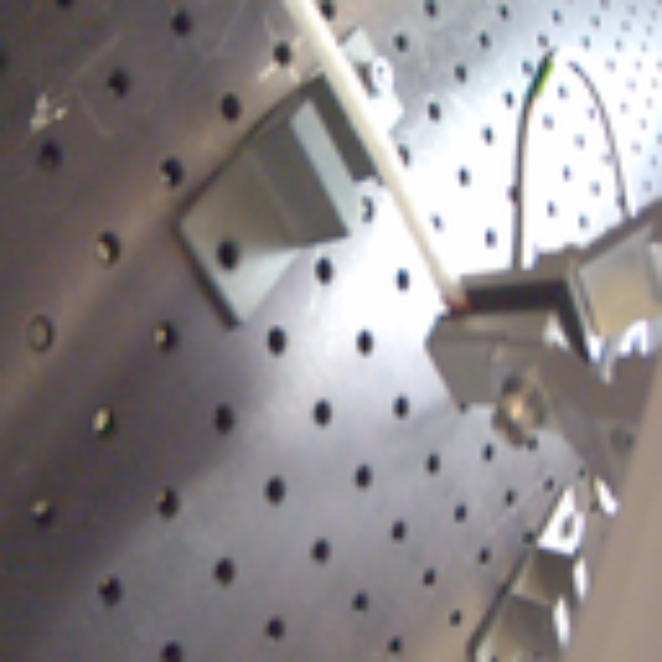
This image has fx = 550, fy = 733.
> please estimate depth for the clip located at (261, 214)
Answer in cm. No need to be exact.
Around 15 cm
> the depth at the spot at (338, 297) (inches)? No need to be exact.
Around 7 in
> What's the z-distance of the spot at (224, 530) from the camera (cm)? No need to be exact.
Around 15 cm
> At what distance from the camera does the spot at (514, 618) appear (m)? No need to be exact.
Around 0.23 m
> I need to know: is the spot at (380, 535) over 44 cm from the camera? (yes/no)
No
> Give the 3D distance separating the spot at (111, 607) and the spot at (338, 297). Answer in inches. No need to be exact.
Around 4 in
